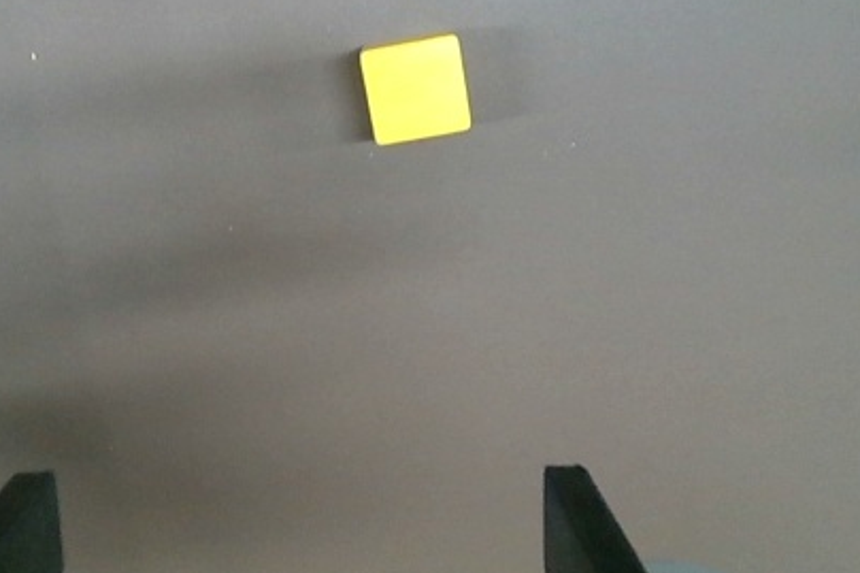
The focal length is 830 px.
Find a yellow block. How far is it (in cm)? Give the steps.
Pixel: (416, 77)
Edges: (368, 98), (465, 81)
Apparent size = sqrt((465 - 368)^2 + (98 - 81)^2) = 98 px
Physical size: about 5.0 cm
Distance from the camera = focal length * physical size / apparent size = 830 * 5.0 / 98 = 42.3 cm
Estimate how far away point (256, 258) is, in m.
0.492
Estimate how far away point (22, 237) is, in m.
0.493
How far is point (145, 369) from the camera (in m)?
0.511
